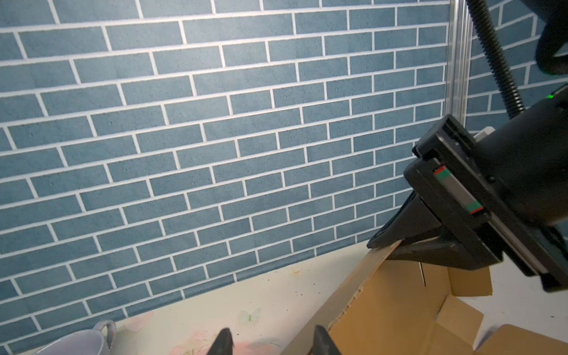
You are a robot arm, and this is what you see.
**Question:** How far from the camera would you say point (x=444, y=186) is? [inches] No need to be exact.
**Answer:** 5 in, roughly.

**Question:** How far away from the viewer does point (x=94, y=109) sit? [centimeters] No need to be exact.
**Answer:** Around 40 cm.

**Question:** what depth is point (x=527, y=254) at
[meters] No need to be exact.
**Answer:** I'd estimate 0.12 m.

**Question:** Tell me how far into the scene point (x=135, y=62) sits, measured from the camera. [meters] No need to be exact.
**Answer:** The camera is 0.41 m from point (x=135, y=62).

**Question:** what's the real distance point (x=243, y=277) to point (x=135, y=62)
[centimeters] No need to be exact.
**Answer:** I get 48 cm.

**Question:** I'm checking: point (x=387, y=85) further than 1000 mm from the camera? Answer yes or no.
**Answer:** no

